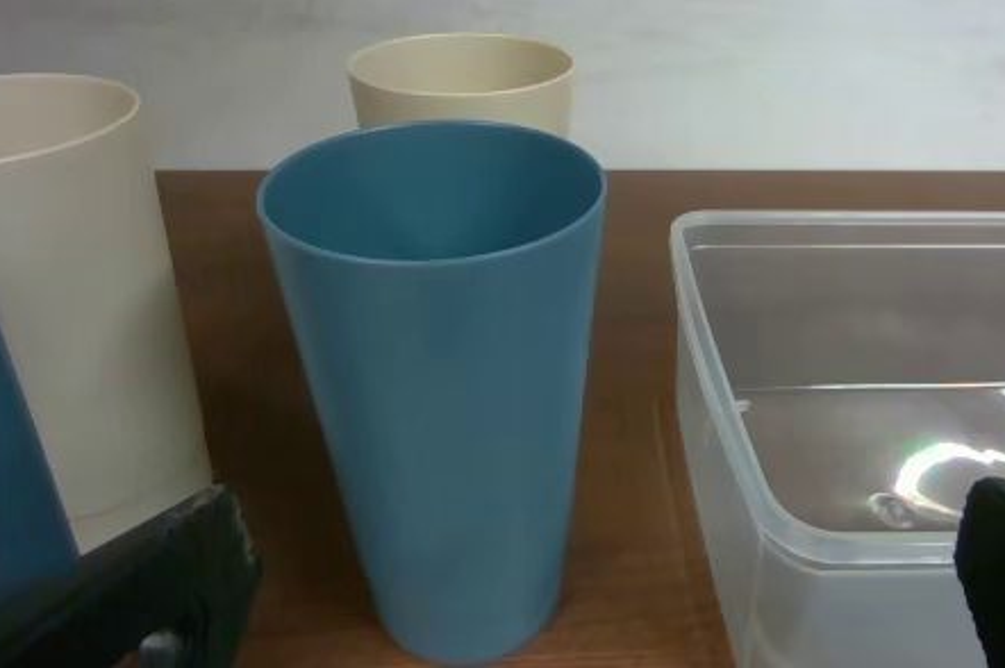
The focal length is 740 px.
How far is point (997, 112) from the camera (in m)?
0.65
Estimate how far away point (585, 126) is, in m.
0.62
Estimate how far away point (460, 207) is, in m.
0.25
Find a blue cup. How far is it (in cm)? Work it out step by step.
Position in the image: (433, 216)
Edges: (411, 123), (551, 612)
Span in the image = sqrt((551 - 411)**2 + (612 - 123)**2) = 509 px
Physical span ~ 17.6 cm
Depth = focal length * physical span / span in the image = 740 * 17.6 / 509 = 25.6 cm
